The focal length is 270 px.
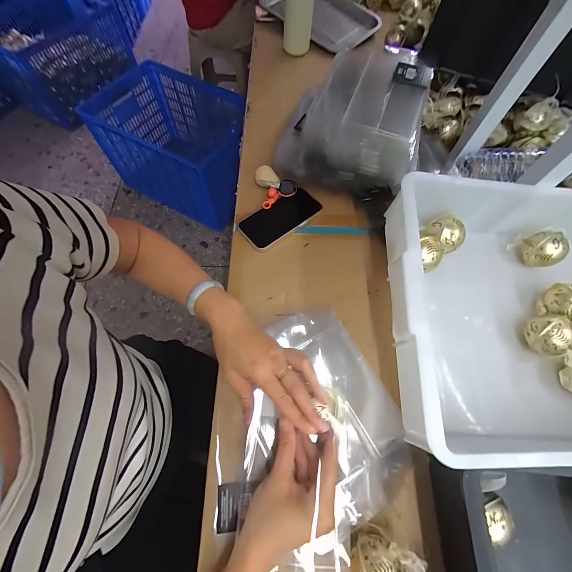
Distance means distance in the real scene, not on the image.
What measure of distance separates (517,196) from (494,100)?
0.19 m

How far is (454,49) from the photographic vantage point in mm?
583

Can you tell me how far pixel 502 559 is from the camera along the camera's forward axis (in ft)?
1.00

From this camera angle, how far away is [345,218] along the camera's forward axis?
1.618ft

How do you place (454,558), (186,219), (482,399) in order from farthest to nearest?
(186,219) > (482,399) > (454,558)

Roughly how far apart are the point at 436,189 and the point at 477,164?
21.7 cm

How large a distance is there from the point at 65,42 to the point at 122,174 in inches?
33.92

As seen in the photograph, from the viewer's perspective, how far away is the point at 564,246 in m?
0.41

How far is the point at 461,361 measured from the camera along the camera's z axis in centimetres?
37.1

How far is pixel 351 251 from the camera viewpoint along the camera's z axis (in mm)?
459

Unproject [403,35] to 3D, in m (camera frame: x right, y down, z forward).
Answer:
(0.323, -0.692, 0.757)

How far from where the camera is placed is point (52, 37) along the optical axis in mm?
1545

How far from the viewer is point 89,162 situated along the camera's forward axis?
1559mm

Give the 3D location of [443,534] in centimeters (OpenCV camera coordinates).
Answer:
(17.4, 27.5, 30.4)

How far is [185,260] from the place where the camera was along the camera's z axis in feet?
1.30

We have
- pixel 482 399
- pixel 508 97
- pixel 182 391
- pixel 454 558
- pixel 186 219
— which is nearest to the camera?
pixel 454 558

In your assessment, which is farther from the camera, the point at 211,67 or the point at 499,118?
the point at 211,67

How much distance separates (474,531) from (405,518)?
102mm

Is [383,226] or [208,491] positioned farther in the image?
[383,226]

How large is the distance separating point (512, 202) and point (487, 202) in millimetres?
33

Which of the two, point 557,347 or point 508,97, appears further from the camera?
point 508,97

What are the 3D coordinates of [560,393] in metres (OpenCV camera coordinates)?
(0.369, 0.145, 0.370)
